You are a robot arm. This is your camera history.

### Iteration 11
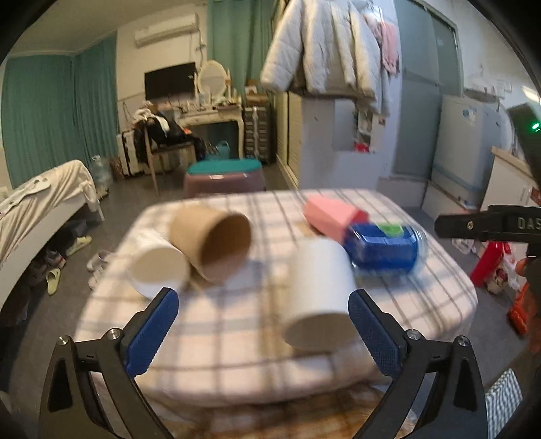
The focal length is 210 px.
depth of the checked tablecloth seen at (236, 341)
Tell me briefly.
Close to 185 millimeters.
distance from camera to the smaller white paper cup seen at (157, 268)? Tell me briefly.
Somewhere near 216 millimeters.

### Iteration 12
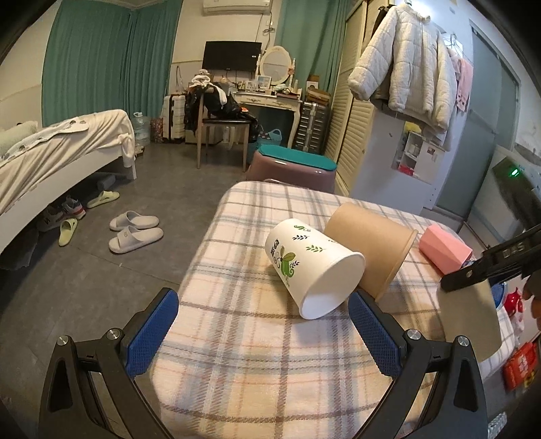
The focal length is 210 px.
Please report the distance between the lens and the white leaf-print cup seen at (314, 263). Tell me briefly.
Somewhere near 149 millimeters.
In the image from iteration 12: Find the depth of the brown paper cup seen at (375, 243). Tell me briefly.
Maybe 171 millimeters.
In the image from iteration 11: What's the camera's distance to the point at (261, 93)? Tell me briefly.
About 2082 millimeters.
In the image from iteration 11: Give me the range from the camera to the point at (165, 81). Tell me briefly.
The camera is 1969 millimeters from the point at (165, 81).
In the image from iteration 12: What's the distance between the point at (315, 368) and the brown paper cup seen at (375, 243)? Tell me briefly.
It's about 121 millimeters.
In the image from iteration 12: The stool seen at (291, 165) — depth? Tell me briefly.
Close to 688 millimeters.
